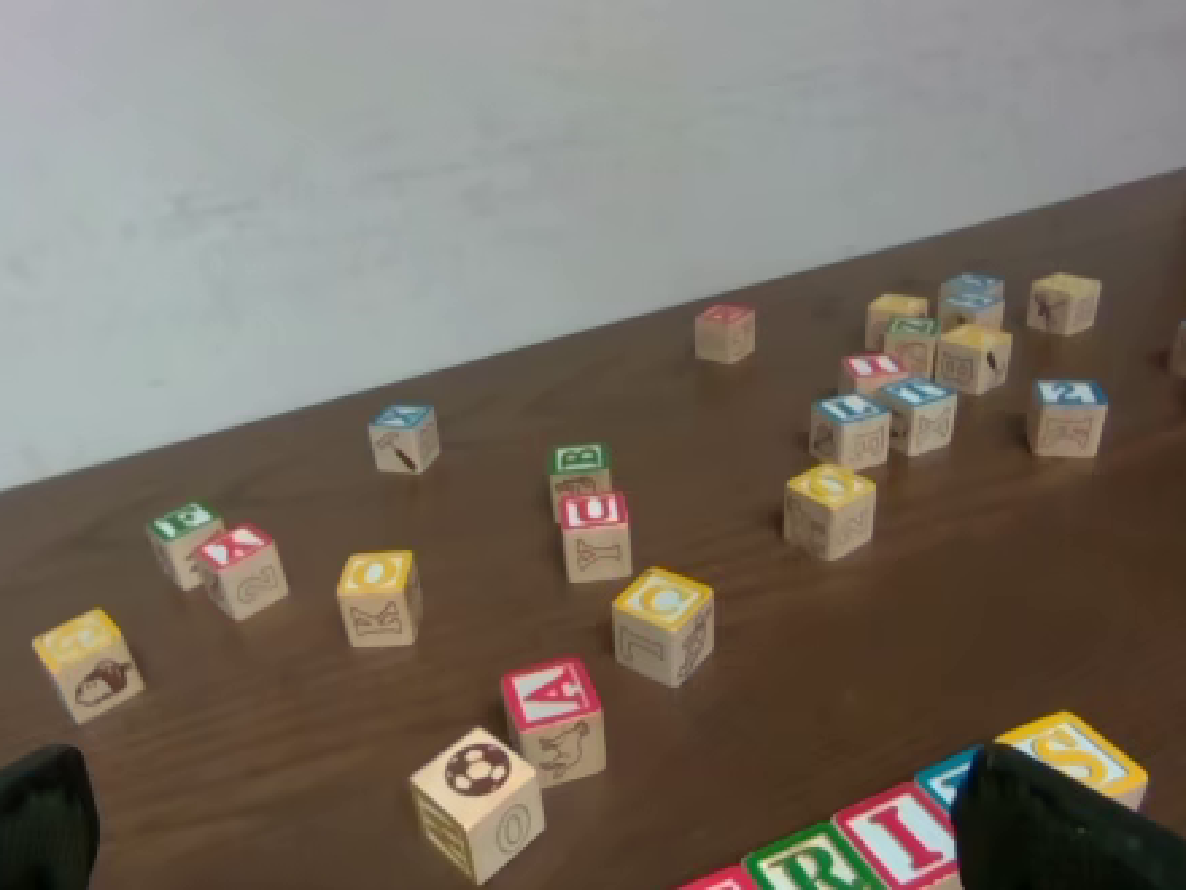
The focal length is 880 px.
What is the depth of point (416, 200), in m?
0.592
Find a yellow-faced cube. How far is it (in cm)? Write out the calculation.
Position in the image: (82, 648)
Endpoints: (68, 623), (113, 706)
Apparent size = √((113 - 68)² + (706 - 623)²) = 94 px
Physical size ≈ 4.0 cm
Distance from the camera = focal length × physical size / apparent size = 880 × 4.0 / 94 = 37.4 cm
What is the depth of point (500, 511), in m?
0.471
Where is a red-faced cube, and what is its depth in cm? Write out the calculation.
Position in the image: (235, 556)
Endpoints: (227, 529), (257, 610)
Apparent size = √((257 - 227)² + (610 - 529)²) = 86 px
Physical size ≈ 4.2 cm
Distance from the camera = focal length × physical size / apparent size = 880 × 4.2 / 86 = 43.0 cm
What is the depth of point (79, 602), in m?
0.443
